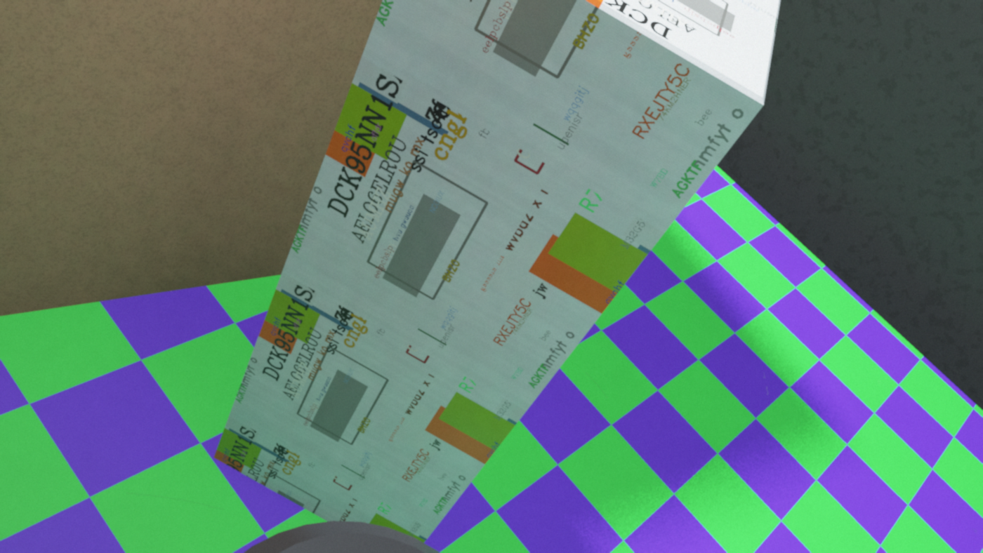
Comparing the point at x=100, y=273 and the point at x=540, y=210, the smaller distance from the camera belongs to the point at x=540, y=210.
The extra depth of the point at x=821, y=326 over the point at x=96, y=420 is 201 millimetres.
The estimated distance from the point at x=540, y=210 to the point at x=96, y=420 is 171 millimetres.
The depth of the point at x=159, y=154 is 265 millimetres.
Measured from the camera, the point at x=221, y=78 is 254 millimetres away.
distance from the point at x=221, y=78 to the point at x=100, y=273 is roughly 86 millimetres
